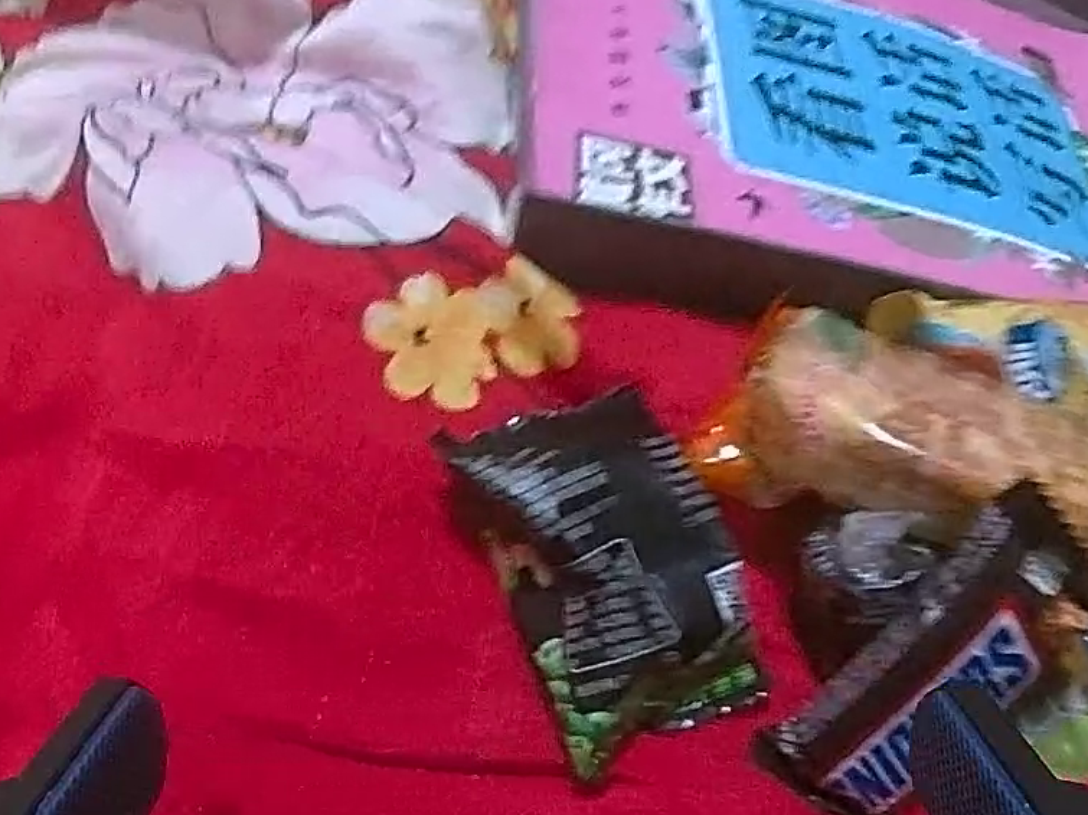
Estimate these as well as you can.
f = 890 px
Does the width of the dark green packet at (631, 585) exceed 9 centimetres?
nope
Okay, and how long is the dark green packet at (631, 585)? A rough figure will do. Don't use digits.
seven centimetres
